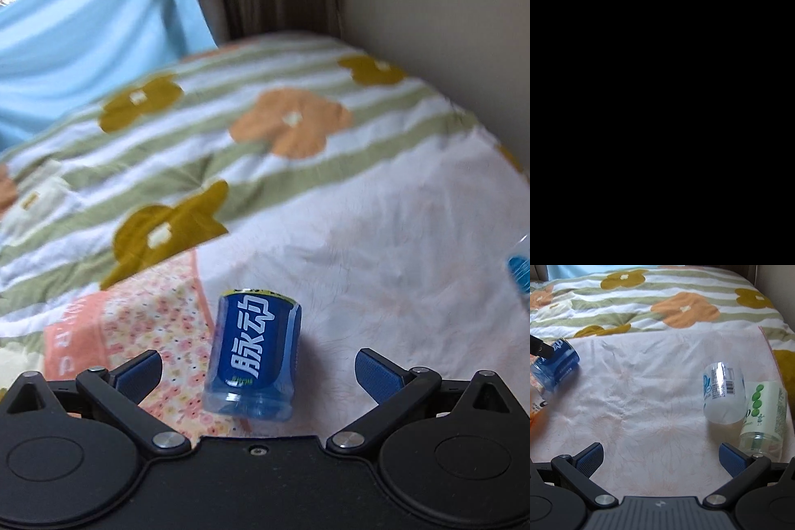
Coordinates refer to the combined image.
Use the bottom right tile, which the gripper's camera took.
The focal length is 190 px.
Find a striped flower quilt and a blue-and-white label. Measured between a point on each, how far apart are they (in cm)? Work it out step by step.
Striped flower quilt: pixel (632, 302), depth ≈ 78.3 cm
Blue-and-white label: pixel (724, 394), depth ≈ 23.1 cm
Gap across the image ≈ 48.4 cm
Depth gap = 78.3 − 23.1 = 55.2 cm
Distance = √(gap across the image² + depth gap²) = √(48.4² + 55.2²) = 73.4 cm
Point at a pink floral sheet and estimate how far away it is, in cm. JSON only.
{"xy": [647, 401], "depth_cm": 29.9}
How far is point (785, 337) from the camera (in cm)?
55.8
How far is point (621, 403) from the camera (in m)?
0.30
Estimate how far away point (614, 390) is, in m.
0.31
